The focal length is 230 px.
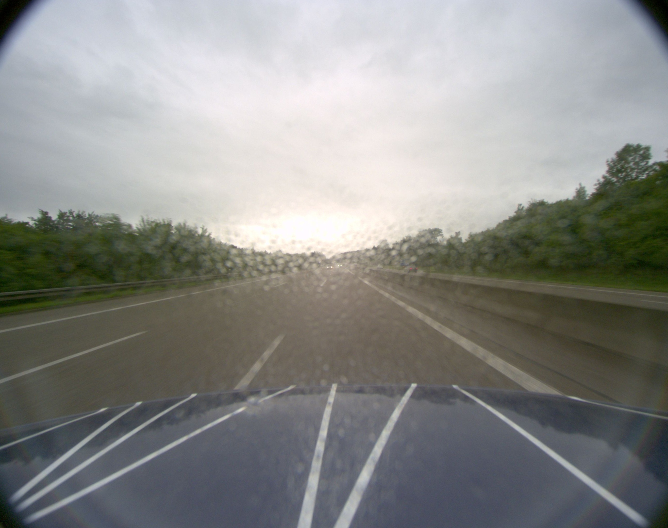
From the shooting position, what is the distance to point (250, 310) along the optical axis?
356 inches

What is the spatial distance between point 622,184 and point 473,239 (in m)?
21.4

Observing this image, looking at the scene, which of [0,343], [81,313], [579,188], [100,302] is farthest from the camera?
[579,188]

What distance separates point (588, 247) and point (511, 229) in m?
16.6

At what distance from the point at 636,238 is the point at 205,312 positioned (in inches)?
1386

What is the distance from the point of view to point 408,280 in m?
15.3

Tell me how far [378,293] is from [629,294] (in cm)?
1601

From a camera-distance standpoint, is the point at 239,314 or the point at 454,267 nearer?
the point at 239,314

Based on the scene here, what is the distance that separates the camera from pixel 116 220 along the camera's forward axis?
57.3 feet

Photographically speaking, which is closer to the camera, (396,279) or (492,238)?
(396,279)

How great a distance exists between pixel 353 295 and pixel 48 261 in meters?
16.9

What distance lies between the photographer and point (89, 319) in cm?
805

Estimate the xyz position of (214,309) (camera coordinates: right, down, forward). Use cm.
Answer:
(-482, 170, 932)

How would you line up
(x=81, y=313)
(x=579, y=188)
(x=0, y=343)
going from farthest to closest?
(x=579, y=188) → (x=81, y=313) → (x=0, y=343)

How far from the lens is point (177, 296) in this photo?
13.8m

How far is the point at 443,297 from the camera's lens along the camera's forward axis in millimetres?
10024

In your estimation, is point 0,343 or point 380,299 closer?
point 0,343

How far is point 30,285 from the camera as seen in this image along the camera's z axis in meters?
11.7

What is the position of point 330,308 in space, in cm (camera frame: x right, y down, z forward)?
(-20, 159, 900)

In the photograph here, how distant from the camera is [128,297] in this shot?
1324 centimetres

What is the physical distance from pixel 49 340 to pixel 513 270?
46.5 m

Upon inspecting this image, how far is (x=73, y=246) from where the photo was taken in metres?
15.1

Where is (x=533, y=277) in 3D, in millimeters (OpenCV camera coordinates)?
(26125, 1473, 30981)
